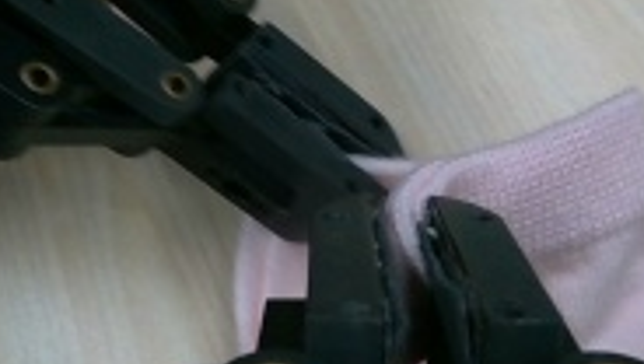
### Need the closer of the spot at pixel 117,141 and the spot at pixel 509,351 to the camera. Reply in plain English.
Comparing how far the spot at pixel 117,141 and the spot at pixel 509,351 are from the camera, the nearer is the spot at pixel 509,351.

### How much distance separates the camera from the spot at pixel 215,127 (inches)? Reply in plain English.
The scene depth at the spot at pixel 215,127 is 5.2 inches.

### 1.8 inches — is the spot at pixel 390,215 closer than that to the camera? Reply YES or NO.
NO

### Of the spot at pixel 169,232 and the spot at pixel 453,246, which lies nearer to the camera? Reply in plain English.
Of the spot at pixel 169,232 and the spot at pixel 453,246, the one in front from the camera's view is the spot at pixel 453,246.

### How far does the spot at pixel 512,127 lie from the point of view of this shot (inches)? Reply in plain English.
The spot at pixel 512,127 lies at roughly 6.7 inches from the camera.

